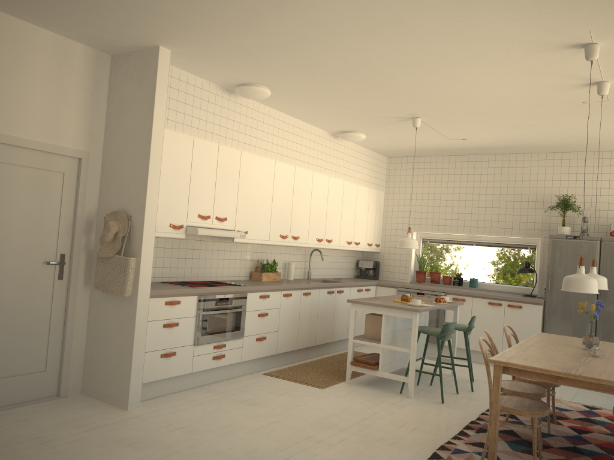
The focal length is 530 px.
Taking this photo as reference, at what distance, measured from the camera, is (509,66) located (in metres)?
4.13

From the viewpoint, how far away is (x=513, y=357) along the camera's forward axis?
11.6 feet

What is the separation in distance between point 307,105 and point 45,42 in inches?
103

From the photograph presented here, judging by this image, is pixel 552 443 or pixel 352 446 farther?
pixel 552 443

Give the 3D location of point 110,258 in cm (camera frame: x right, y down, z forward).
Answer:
(-159, 26, 428)

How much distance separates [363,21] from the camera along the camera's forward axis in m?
3.52

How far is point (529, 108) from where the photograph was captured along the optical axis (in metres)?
5.21

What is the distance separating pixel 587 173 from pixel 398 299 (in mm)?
3314

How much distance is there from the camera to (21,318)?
4.07 m

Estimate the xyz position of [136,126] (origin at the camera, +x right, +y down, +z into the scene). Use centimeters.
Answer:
(-139, -81, 434)

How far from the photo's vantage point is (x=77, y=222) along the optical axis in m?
4.38

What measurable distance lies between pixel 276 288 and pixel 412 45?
295cm

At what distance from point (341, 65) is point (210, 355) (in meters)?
2.86

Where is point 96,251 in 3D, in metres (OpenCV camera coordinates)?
(-1.79, 0.21, 4.51)

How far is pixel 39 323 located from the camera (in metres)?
4.20

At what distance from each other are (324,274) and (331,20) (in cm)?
466

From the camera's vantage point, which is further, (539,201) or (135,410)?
(539,201)

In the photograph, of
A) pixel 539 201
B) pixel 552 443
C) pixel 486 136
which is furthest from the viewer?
pixel 539 201

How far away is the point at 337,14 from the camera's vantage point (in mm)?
3431

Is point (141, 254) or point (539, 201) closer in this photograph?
point (141, 254)

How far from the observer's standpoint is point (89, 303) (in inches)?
177

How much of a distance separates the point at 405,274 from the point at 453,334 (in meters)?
2.14

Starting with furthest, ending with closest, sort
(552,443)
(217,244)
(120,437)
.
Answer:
1. (217,244)
2. (552,443)
3. (120,437)
